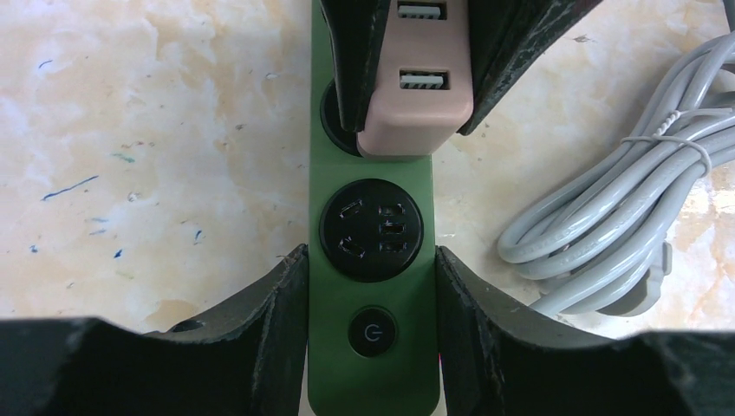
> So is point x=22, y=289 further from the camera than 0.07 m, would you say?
yes
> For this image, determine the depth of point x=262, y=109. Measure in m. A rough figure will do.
0.18 m
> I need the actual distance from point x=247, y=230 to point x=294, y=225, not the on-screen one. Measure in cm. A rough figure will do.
2 cm
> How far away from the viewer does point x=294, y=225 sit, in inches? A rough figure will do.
7 in
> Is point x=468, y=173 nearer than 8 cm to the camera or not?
no
